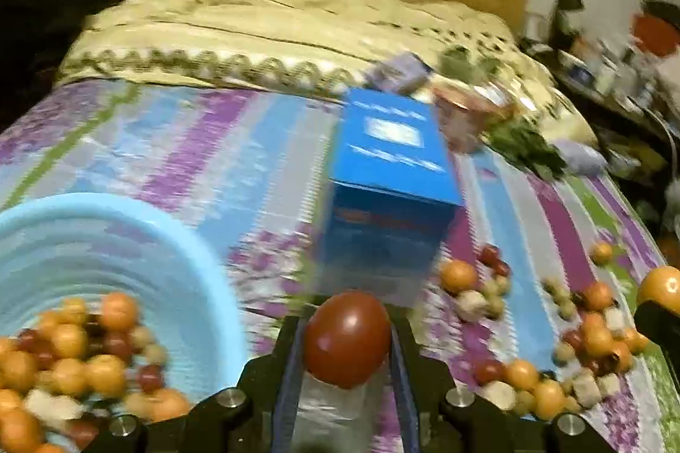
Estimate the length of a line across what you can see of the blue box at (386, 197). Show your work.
Actual span ≈ 7.9 cm
Edges: (328, 189), (457, 209)
Span in the image = √((457 − 328)² + (209 − 189)²) = 131 px
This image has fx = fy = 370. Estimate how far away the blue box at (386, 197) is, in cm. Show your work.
Distance = focal length × actual span / span in the image = 370 × 7.9 / 131 = 22.3 cm
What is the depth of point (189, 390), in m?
0.270
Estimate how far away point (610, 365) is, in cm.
32.4
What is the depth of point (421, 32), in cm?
110.3
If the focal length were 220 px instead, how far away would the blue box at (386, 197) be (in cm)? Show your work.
Distance = focal length × actual span / span in the image = 220 × 7.9 / 131 = 13.3 cm
